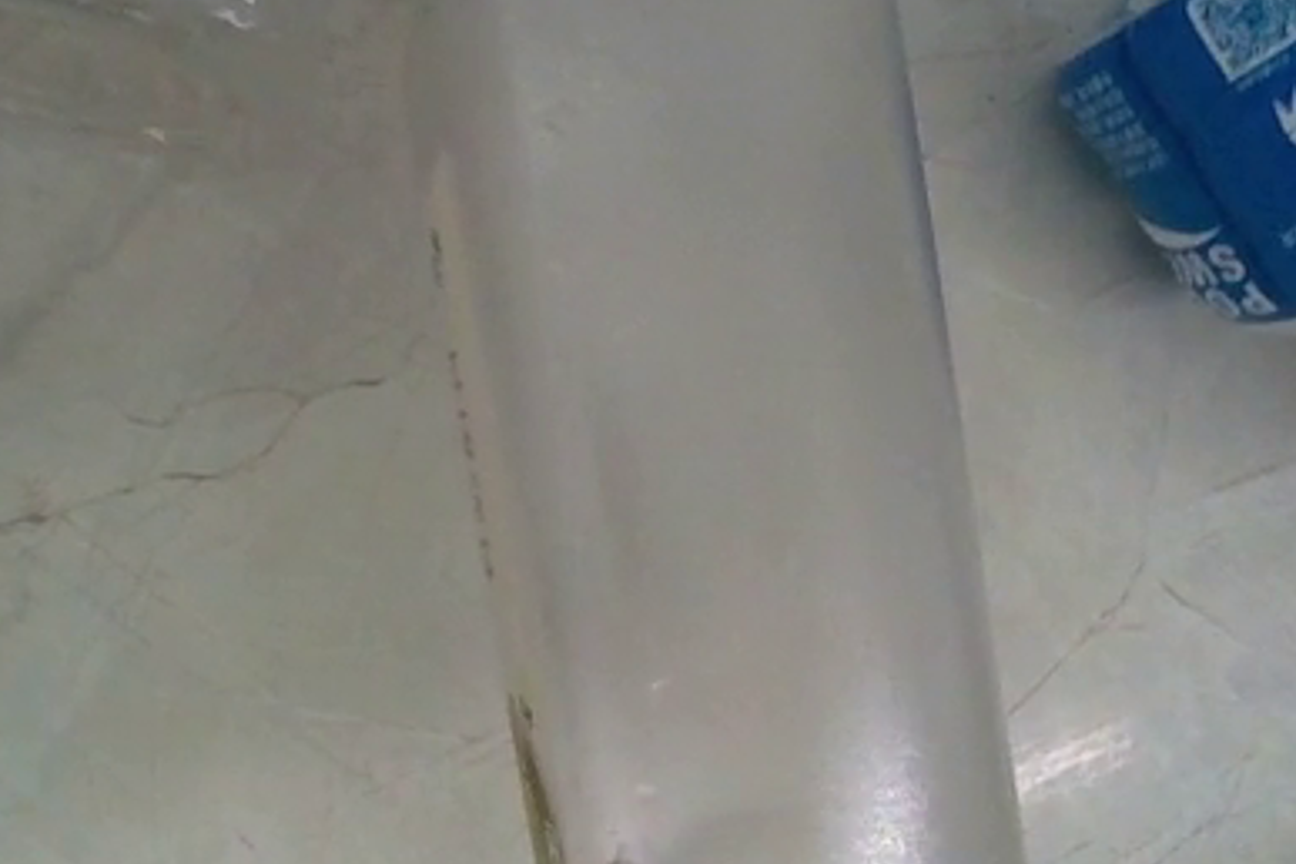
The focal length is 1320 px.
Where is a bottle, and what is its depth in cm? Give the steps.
Pixel: (661, 102)
Edge pixels: (492, 591), (968, 515)
Size in the image = √((968 - 492)² + (591 - 515)²) = 482 px
True size ≈ 5.6 cm
Depth = focal length × true size / size in the image = 1320 × 5.6 / 482 = 15.3 cm
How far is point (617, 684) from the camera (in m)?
0.143
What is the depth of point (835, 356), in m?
0.145
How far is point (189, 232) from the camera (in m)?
0.185
